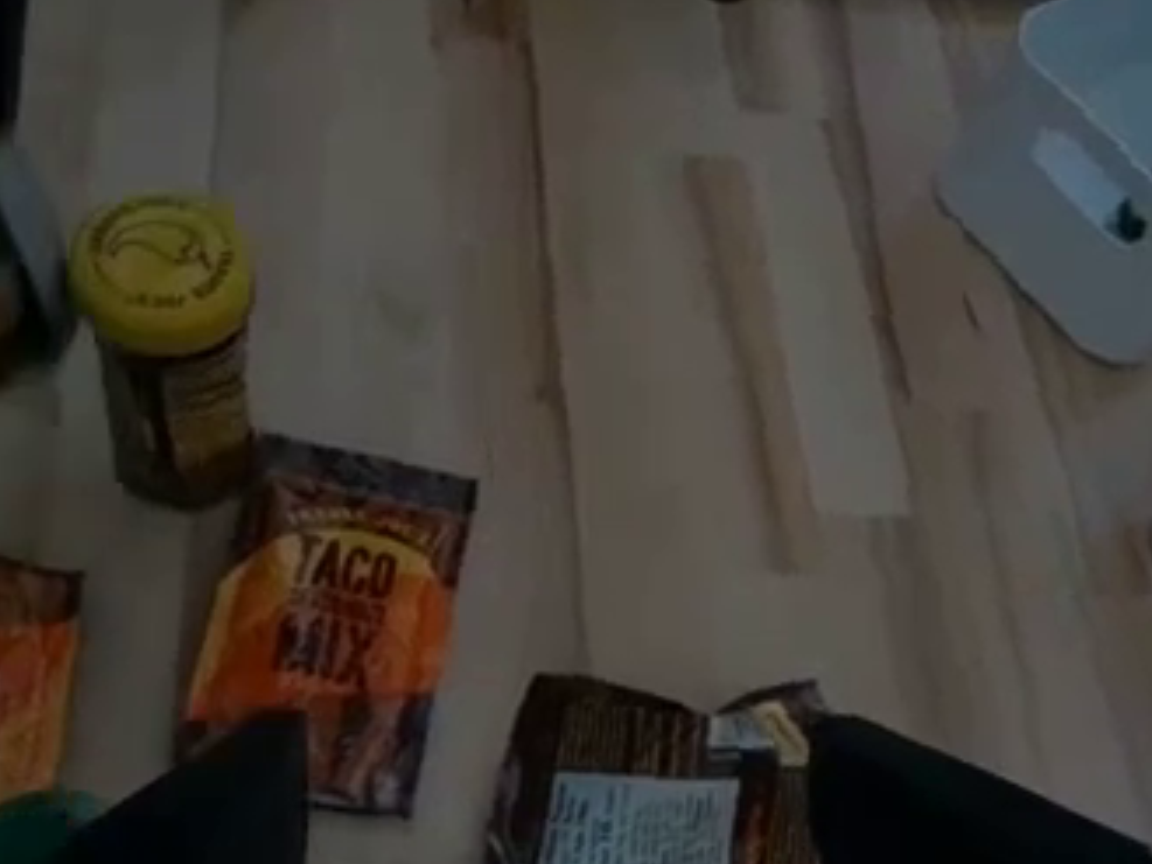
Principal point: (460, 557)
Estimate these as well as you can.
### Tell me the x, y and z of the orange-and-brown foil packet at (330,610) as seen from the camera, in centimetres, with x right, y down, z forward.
(-4.4, 1.8, 37.5)

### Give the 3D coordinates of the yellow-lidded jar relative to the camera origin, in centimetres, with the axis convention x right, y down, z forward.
(-8.2, -8.2, 30.7)

